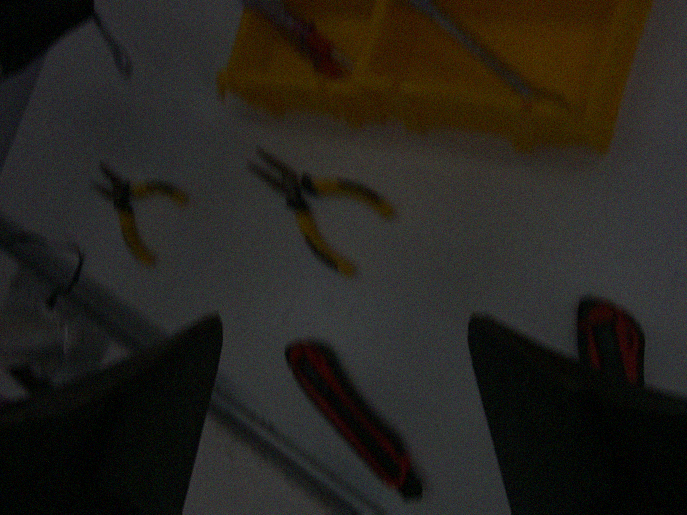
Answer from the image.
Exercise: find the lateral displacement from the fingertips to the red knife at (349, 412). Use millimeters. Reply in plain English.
3 mm to the right, more or less.
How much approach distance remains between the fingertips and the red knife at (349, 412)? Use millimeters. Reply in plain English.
Approximately 55 mm.
